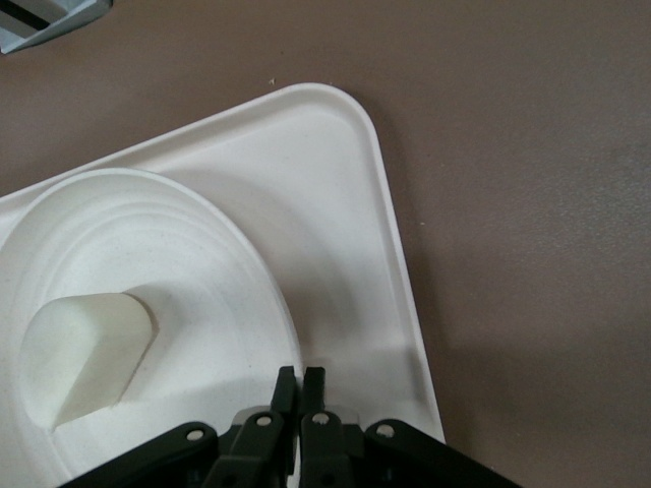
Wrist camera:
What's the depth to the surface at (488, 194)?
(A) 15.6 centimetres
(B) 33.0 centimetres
A
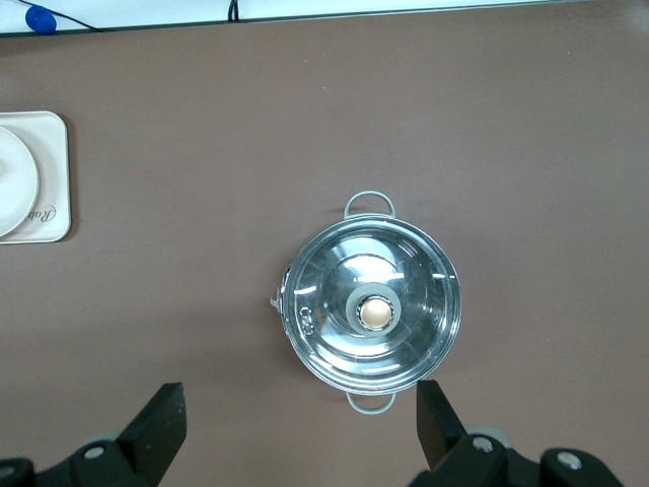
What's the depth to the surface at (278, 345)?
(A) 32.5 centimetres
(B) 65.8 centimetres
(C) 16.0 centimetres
B
